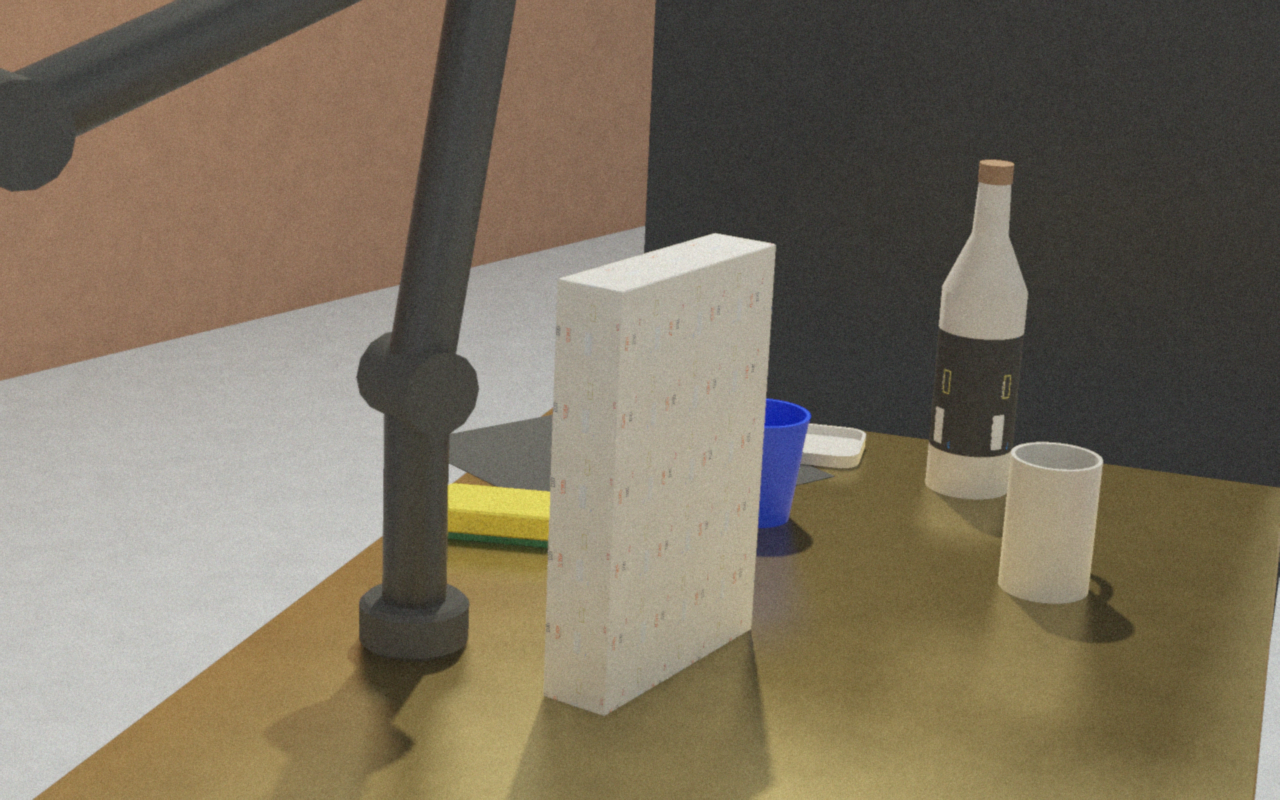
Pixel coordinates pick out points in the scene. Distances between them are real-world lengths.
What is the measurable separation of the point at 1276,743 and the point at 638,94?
353.5cm

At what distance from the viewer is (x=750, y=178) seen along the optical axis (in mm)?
2322

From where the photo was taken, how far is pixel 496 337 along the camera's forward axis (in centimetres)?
500.9

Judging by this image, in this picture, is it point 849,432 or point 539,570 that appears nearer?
point 539,570

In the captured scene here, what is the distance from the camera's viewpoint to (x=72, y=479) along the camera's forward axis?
390.5 cm

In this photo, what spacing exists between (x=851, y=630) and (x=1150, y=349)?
0.781 meters

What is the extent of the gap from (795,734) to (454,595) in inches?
11.04

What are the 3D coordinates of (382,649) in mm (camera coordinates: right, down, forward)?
(-184, 179, 1500)

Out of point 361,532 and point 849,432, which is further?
point 361,532

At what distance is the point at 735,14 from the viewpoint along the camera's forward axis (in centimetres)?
227.9

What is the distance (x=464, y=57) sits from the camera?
141.5 cm

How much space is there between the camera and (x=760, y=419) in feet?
5.027

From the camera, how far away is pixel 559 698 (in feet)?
4.746

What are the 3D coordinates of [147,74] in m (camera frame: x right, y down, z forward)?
(-0.279, -0.184, 1.187)

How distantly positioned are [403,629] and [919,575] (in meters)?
0.453

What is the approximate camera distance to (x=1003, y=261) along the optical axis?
1851 millimetres

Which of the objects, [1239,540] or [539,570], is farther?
[1239,540]
